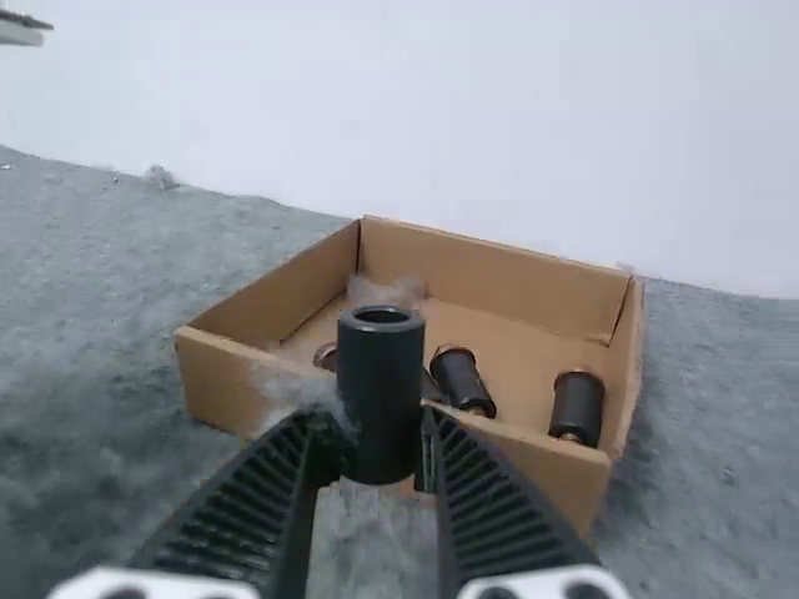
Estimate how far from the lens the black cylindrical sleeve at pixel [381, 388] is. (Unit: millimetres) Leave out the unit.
112
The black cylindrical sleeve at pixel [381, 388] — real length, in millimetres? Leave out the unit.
38
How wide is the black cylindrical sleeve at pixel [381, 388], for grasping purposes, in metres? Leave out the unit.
0.017
